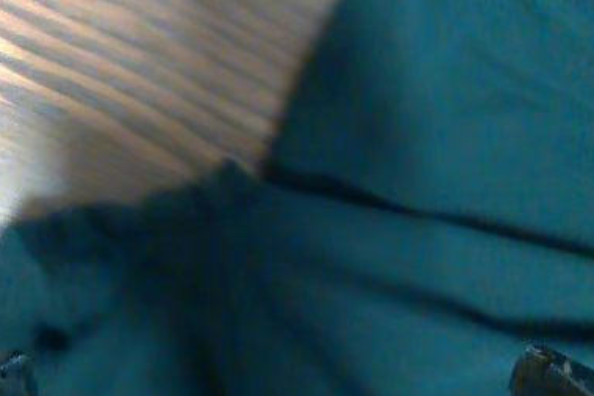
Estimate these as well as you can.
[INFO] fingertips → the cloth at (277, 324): 12.2 cm.
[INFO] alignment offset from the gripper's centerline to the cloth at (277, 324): 0.1 cm right; 7.2 cm down.
